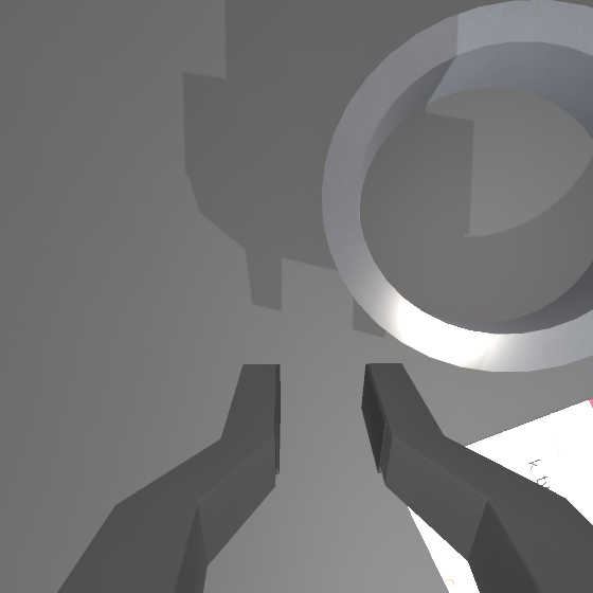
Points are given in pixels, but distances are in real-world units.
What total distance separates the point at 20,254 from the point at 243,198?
3.84 inches

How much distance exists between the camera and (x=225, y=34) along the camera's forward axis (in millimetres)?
137

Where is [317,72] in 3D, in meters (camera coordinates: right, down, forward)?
(0.007, -0.077, 0.131)

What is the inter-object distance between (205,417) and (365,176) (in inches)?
4.16

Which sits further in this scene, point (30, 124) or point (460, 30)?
point (30, 124)

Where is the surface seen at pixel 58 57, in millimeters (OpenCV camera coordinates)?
(-93, -94, 149)

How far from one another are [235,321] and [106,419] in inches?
2.68

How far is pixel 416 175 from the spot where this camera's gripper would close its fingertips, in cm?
7.6

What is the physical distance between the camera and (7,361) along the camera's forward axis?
0.525 feet

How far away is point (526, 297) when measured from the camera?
122 mm

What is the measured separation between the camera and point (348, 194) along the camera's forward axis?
4.23 inches

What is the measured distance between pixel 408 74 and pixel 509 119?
0.136 ft

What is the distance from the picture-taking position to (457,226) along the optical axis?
12.5 cm

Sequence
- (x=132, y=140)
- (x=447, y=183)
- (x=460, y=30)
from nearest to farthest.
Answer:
(x=460, y=30), (x=447, y=183), (x=132, y=140)

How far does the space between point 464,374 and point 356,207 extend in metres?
0.067

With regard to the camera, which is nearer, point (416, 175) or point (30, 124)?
point (416, 175)

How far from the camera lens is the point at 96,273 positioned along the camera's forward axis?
0.150 meters

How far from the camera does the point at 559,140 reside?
118mm

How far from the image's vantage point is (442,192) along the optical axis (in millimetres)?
125

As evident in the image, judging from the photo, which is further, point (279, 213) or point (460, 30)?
point (279, 213)

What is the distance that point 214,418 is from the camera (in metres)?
0.144

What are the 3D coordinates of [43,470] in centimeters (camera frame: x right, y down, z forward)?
(-10.6, 7.3, 15.9)

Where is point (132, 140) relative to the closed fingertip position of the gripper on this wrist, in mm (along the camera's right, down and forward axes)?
(-70, -86, 34)

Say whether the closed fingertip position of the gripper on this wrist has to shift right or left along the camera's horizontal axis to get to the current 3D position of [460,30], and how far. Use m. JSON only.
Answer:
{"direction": "right", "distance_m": 0.036}

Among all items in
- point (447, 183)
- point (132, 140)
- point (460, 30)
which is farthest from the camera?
point (132, 140)

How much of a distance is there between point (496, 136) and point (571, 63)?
0.083 ft
